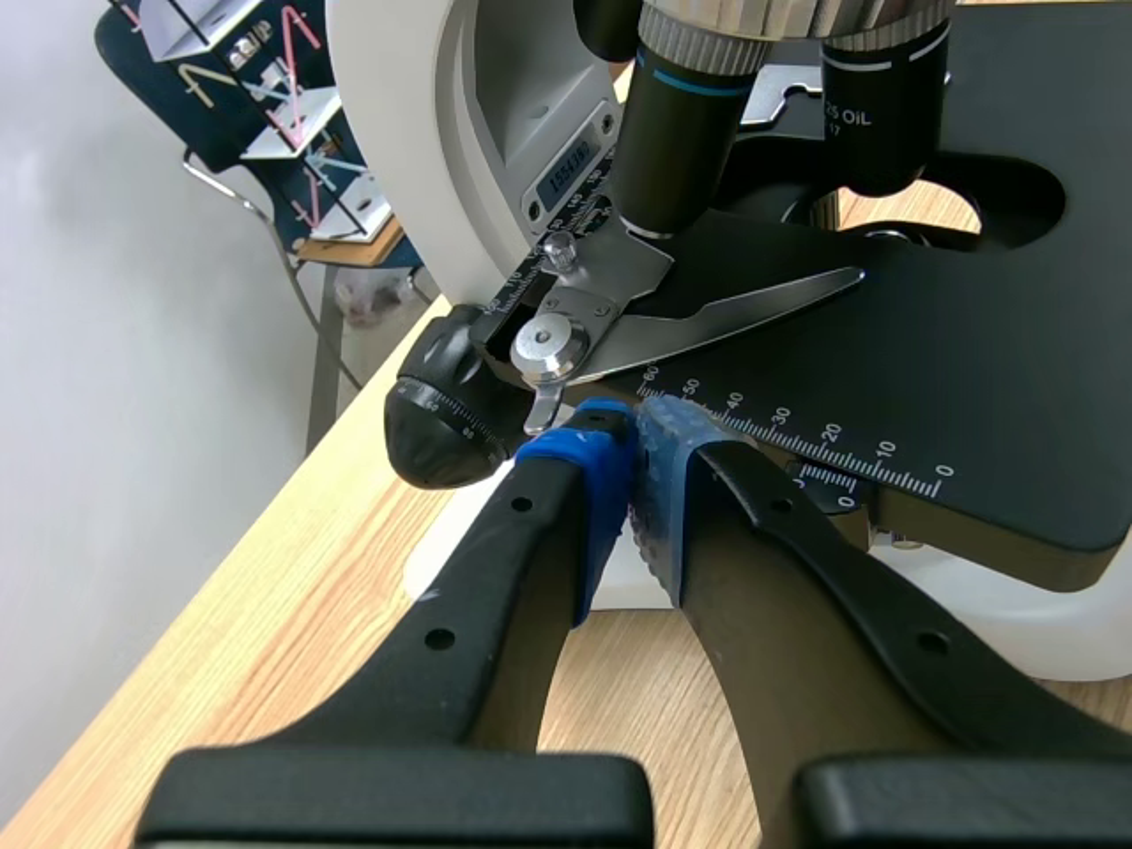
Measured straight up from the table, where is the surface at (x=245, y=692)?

It's 0 mm up.

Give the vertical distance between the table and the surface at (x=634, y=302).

Its height is 187 mm.

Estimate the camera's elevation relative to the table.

The camera is at 297 mm.

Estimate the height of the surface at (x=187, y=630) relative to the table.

Its height is 0 mm.

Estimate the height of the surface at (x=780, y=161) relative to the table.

Its height is 180 mm.

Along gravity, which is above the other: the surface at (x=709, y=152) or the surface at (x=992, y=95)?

The surface at (x=709, y=152) is higher.

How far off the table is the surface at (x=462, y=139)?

It's 213 mm up.

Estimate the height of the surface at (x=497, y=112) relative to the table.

Its height is 204 mm.

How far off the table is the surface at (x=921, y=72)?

It's 214 mm up.

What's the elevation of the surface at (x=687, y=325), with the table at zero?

It's 187 mm up.

